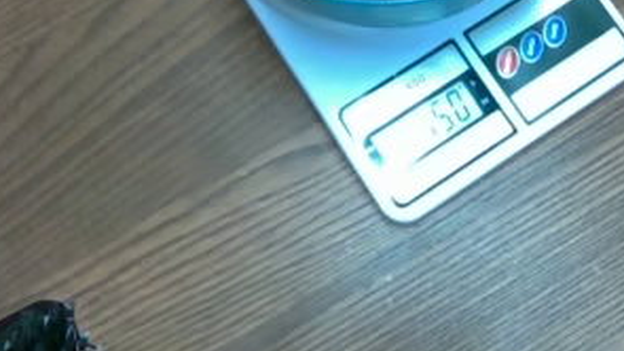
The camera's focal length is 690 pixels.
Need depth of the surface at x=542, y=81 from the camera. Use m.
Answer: 0.320 m
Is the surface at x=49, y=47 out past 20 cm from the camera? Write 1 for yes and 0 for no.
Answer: 1
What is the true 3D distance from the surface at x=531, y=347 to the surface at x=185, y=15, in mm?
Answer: 244 mm
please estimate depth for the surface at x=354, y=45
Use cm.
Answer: 33.2 cm
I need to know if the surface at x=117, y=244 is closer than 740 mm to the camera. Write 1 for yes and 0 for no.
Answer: 1
